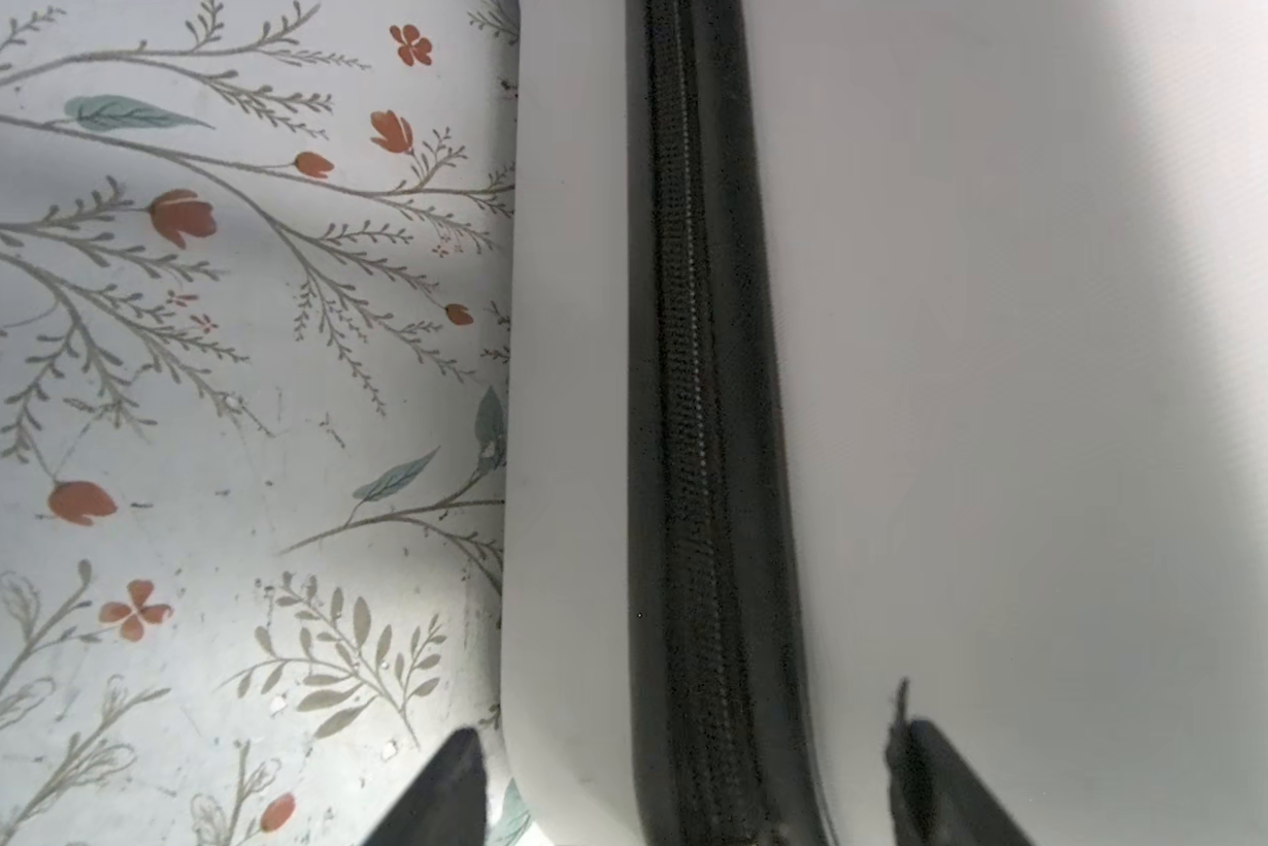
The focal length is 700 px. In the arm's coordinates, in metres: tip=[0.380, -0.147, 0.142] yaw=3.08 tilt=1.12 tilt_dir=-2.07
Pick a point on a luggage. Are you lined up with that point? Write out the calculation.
Luggage: pixel (1035, 646)
Spot straight below the gripper: (349, 768)
Error right in the image ~ 0.035 m
Error up in the image ~ 0.014 m
Image right, in the arm's axes = (cos(yaw), sin(yaw)) = (cos(3.08), sin(3.08)) = (-0.998, 0.062)
Image up, in the arm's axes = (-sin(yaw), cos(yaw)) = (-0.062, -0.998)
Move = error right * image right + error up * image up = 0.035 * (-0.998, 0.062) + 0.014 * (-0.062, -0.998) = (-0.036, -0.012) m
Target = tip + move = (0.380, -0.147) + (-0.036, -0.012) = (0.344, -0.159) m
Distance to move = sqrt((-0.036)**2 + (-0.012)**2) = 0.038 m
Lined up (within 0.02 m)? 0.038 >= 0.02, so no
